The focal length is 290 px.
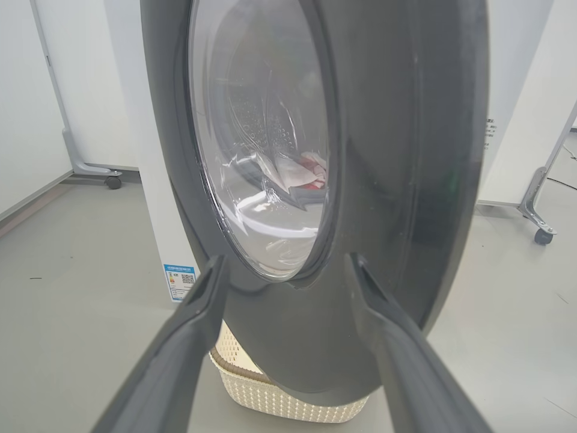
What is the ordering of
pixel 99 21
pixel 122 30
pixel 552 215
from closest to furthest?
pixel 122 30 → pixel 99 21 → pixel 552 215

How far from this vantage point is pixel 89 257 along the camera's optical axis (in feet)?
2.62

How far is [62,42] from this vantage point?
3.041 feet

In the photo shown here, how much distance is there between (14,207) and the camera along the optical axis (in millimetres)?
873

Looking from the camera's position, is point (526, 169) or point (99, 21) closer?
point (99, 21)

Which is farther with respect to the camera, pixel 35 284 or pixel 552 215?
pixel 552 215

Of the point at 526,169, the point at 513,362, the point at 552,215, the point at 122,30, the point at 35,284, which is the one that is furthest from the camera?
the point at 552,215

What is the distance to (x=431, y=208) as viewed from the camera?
0.333 feet

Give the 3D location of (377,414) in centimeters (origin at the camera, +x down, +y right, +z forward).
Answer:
(34.3, 15.5, 49.0)

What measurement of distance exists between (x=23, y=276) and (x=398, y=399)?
96.6 cm

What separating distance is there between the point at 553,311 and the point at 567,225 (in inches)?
24.97

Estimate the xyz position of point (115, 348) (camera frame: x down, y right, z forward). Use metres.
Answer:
(0.264, -0.346, 0.564)

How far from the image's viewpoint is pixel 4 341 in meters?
0.55

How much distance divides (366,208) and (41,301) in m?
0.83

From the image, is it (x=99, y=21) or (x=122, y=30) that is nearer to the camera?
(x=122, y=30)

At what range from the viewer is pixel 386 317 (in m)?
0.08

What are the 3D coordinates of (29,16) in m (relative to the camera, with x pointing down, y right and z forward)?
(-0.610, -0.787, 0.859)

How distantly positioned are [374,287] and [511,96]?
458 millimetres

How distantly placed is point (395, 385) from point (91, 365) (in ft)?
2.16

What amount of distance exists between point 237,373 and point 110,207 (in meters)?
0.90

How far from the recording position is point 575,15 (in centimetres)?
78.5

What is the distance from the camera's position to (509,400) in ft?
1.72

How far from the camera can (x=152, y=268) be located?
77.8cm
